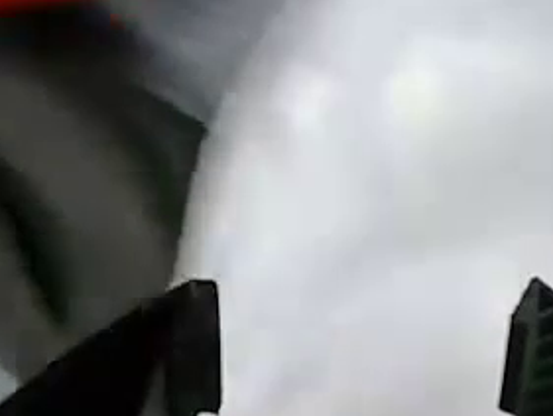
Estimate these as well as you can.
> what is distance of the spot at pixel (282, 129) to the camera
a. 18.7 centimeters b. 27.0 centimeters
a
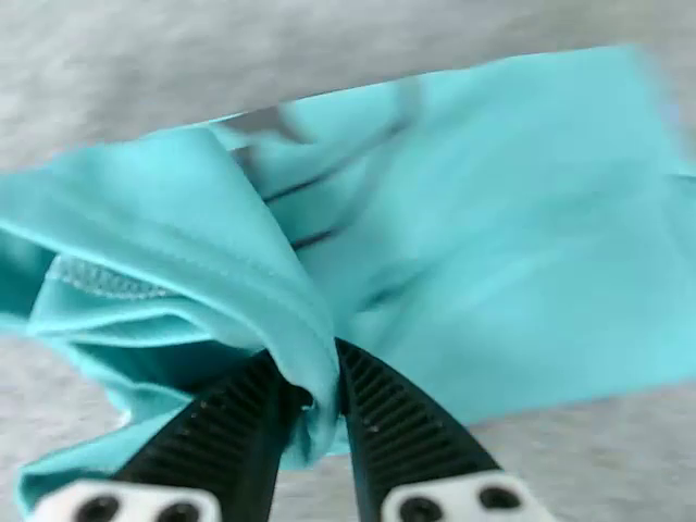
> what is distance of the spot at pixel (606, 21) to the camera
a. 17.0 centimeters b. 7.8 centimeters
a
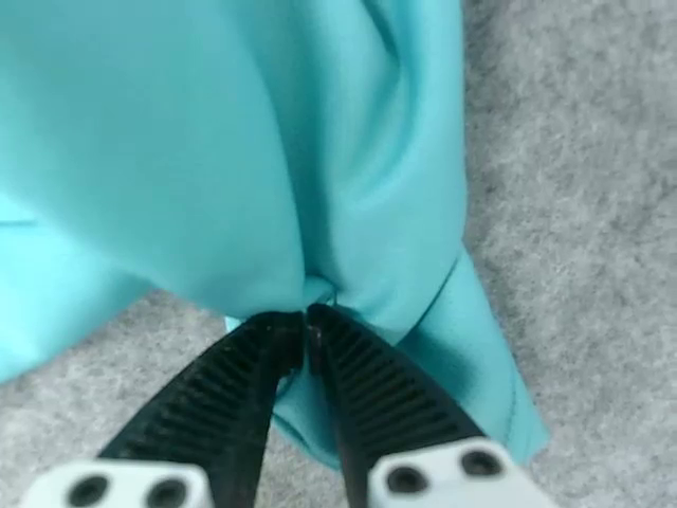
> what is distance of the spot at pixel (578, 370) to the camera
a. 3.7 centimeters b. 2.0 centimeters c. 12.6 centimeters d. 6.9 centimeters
c
